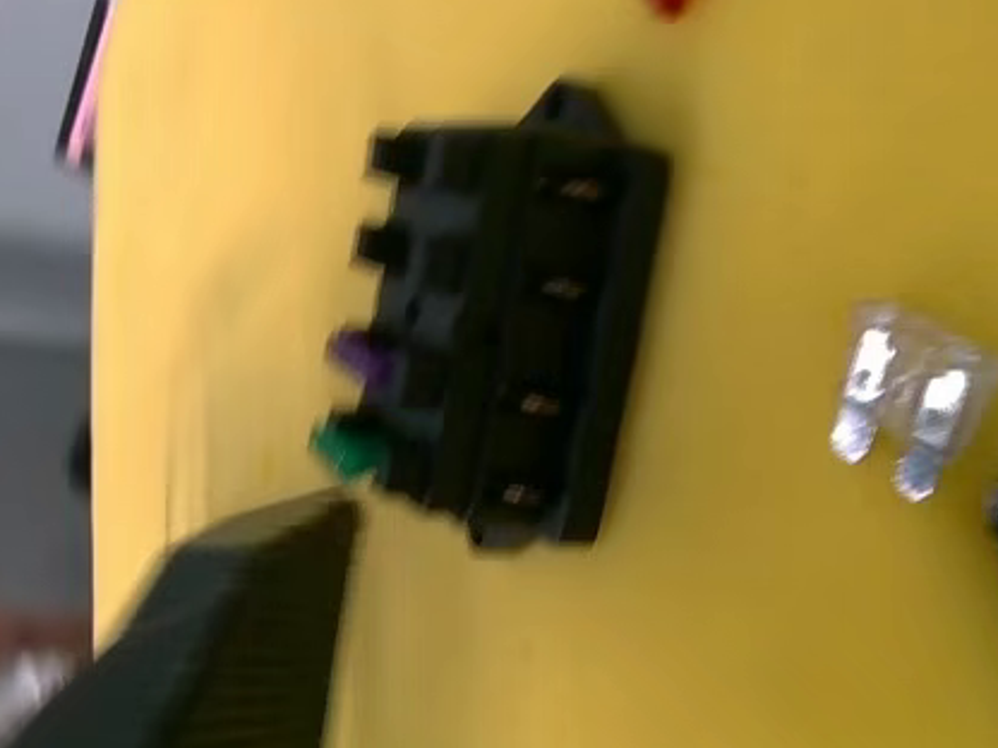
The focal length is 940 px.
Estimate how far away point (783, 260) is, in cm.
12.5
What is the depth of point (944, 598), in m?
0.102
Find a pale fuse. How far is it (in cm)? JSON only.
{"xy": [908, 406], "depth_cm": 10.4}
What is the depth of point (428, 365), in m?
0.147
